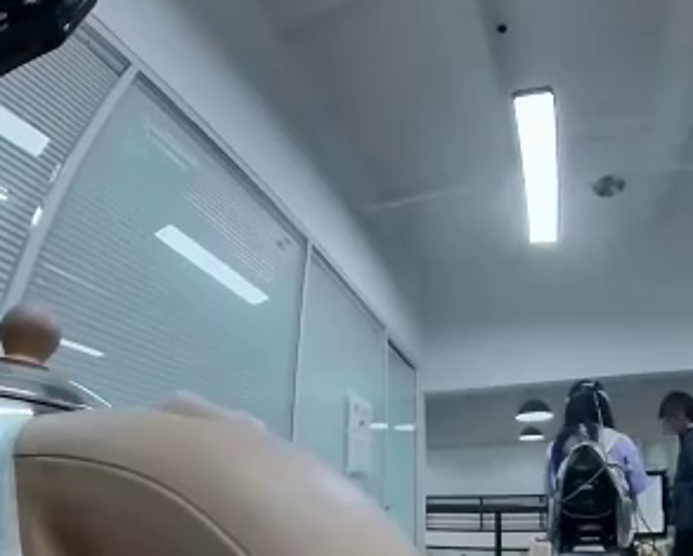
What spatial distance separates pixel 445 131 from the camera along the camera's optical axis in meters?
2.752

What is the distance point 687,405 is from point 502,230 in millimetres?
2245

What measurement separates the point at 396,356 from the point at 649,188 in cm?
279.2

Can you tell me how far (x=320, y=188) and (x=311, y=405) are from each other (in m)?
1.257

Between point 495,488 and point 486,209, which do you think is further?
point 495,488

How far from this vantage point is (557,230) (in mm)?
2307

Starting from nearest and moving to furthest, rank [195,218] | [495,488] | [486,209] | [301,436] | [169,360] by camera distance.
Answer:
1. [169,360]
2. [195,218]
3. [301,436]
4. [486,209]
5. [495,488]

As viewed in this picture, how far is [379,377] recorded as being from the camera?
8.050 feet

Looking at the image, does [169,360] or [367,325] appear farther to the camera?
[367,325]

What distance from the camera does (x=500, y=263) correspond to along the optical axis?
3.741m

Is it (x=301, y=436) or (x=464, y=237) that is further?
(x=464, y=237)

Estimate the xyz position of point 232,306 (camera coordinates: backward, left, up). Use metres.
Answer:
(-1.312, 0.416, -0.090)

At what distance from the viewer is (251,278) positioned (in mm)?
1453

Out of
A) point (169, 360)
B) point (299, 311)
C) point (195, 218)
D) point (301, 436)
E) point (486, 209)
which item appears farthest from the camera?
point (486, 209)

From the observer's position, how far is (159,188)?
44.88 inches

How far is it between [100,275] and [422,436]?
3097 millimetres

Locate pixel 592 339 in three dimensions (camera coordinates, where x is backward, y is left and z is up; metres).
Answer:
(-2.955, -2.335, -0.440)

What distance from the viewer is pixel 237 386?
1.211m

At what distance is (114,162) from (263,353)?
0.834 metres

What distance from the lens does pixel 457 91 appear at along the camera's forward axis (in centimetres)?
248.4

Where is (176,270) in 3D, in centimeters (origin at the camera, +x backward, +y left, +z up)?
(-111.8, 53.3, 4.4)

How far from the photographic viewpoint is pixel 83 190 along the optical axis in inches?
35.23

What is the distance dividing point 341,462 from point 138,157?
1614 mm
